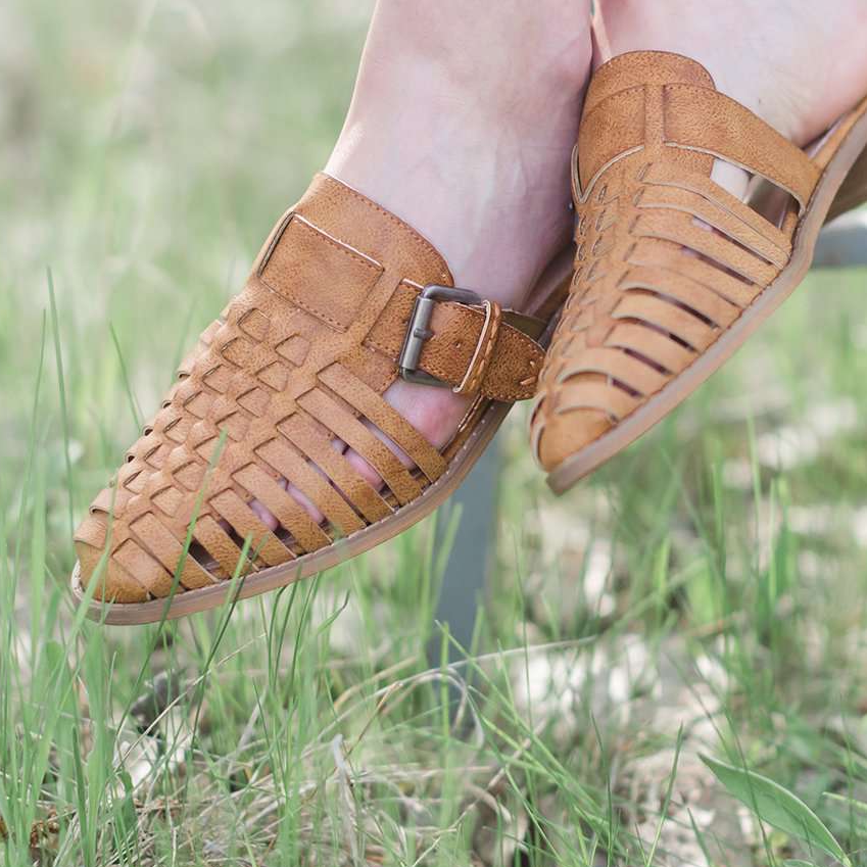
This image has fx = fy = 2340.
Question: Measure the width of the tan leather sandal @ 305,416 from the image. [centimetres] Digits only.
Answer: 9.3

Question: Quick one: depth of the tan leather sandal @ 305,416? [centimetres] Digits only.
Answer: 77.8

